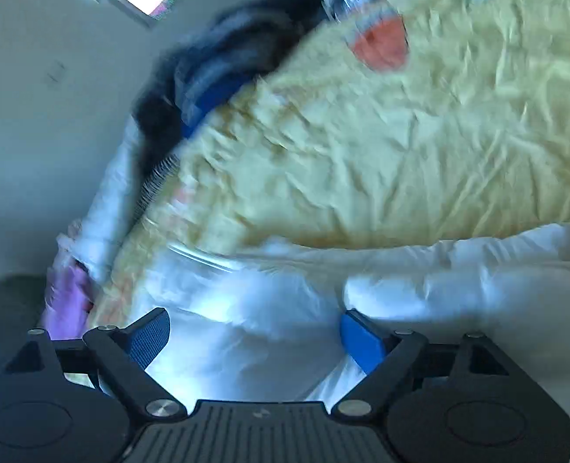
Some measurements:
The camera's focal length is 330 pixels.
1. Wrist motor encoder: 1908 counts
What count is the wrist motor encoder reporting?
1908 counts
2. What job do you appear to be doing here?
Probably handling the white fabric or bedding
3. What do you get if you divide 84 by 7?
12
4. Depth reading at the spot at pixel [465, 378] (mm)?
64
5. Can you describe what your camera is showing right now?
A pale yellow fabric with a faint pattern and a reddish patch is spread over a surface, with a crumpled white, slightly shiny material in front of it. Dark blue, light blue and purple cloth-like items are bunched up along the left, beside a grey area. The black gripper fingers reach in from the bottom of the view.
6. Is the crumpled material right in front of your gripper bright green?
No, the crumpled material in front of the gripper is white.
